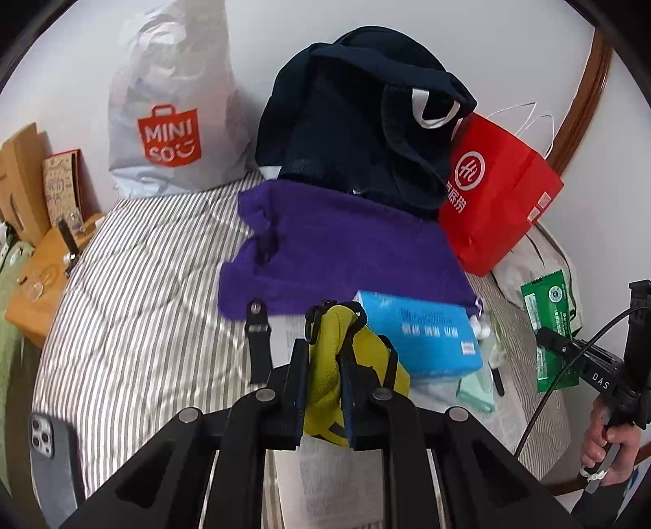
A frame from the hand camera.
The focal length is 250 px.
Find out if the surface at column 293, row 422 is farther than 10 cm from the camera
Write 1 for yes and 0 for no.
0
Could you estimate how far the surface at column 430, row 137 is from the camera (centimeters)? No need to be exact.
About 39 cm from the camera.
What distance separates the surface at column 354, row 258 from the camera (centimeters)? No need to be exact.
About 36 cm from the camera.
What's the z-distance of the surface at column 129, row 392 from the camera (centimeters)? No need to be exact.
The camera is 17 cm from the surface at column 129, row 392.
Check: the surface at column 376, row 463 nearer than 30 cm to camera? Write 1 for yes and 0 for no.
1
